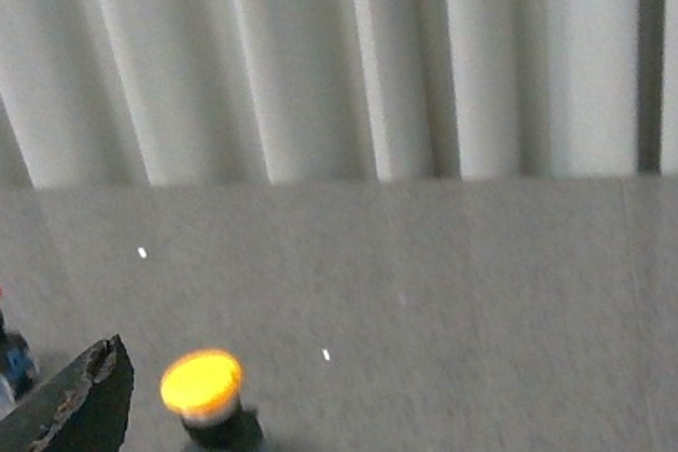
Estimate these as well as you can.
how much to move the arm left or right and up or down so it lines up with the yellow cap at <201, 384>
A rough figure will do.
7 centimeters to the left, 17 centimeters down.
From where this photo was taken, how far away is the yellow cap at <201, 384>? A rough figure will do.
33 centimeters.
